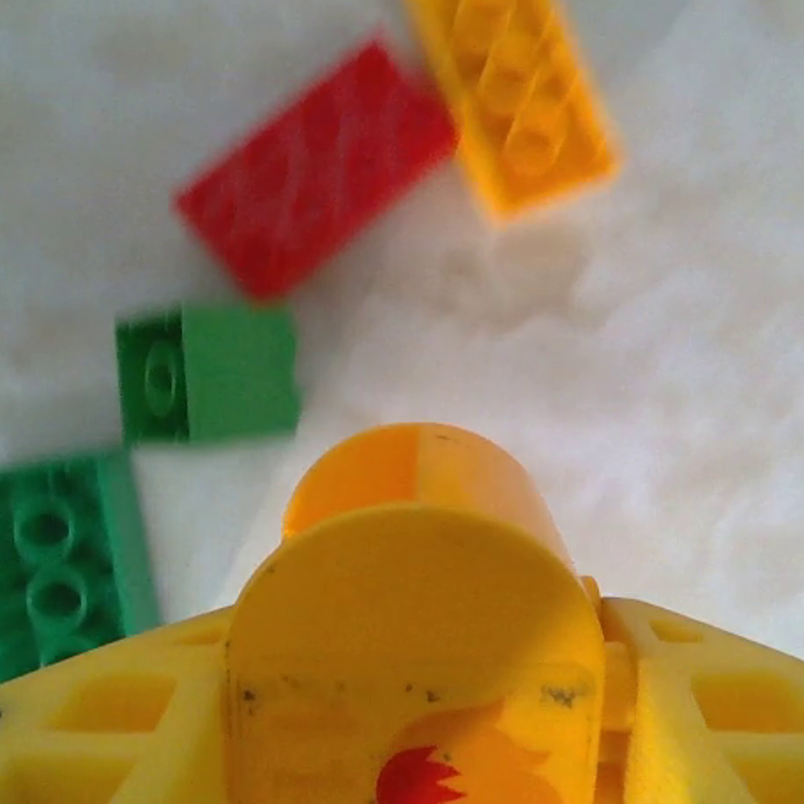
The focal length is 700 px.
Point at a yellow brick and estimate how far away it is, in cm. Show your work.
Pixel: (511, 80)
Edges: (445, 96), (572, 43)
Span in the image = sqrt((572 - 445)**2 + (96 - 43)**2) = 138 px
Actual span ~ 3.3 cm
Depth = focal length * actual span / span in the image = 700 * 3.3 / 138 = 16.7 cm
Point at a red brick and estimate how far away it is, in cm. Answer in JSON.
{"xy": [317, 168], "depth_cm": 16.1}
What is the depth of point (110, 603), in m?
0.159
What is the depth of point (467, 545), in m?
0.068
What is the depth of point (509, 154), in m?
0.165
